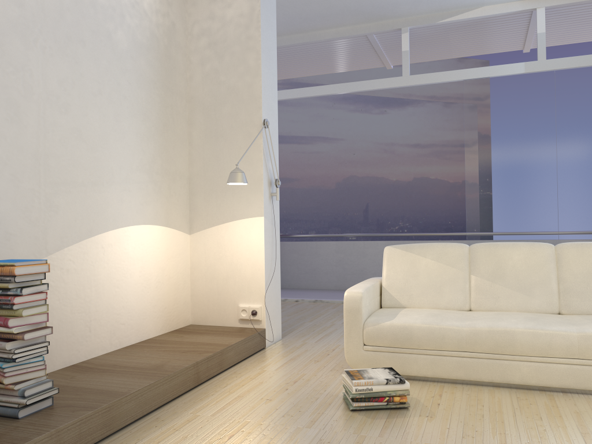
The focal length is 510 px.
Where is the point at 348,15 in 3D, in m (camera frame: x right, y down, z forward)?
(0.64, -2.53, 6.28)

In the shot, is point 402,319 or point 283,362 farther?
point 283,362

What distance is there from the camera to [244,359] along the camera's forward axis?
3887 millimetres

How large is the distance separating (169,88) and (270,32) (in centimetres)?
101

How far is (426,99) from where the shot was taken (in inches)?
504

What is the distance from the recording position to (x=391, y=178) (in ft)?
39.2

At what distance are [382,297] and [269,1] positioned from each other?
270 cm

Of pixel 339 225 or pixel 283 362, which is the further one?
pixel 339 225

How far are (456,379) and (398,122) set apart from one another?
956 centimetres

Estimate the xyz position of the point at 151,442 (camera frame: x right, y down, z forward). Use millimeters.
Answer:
(-673, 1028, 2391)

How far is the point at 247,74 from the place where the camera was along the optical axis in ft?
14.1

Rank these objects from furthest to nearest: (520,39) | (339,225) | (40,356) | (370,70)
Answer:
1. (370,70)
2. (339,225)
3. (520,39)
4. (40,356)

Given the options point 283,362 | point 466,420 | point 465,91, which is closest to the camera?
point 466,420

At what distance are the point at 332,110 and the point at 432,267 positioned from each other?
817 centimetres

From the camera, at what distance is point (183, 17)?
4.46 meters

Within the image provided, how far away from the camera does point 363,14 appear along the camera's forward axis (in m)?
6.25

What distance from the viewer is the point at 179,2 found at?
4.41 m

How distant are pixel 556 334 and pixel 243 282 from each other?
2368mm

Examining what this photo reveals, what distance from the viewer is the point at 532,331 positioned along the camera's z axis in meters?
3.03

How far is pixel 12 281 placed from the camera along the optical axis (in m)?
2.31

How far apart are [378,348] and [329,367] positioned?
462mm

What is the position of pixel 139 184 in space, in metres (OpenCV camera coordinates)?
(-1.17, -0.28, 3.84)
